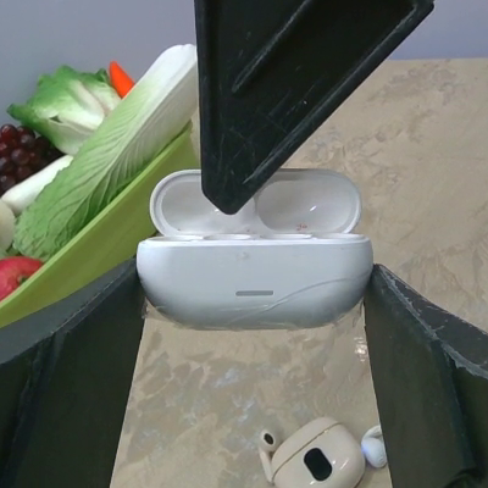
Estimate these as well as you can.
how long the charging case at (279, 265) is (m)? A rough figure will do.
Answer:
~0.06 m
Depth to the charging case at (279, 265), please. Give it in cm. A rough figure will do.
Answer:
~13 cm
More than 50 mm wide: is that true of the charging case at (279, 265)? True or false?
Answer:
False
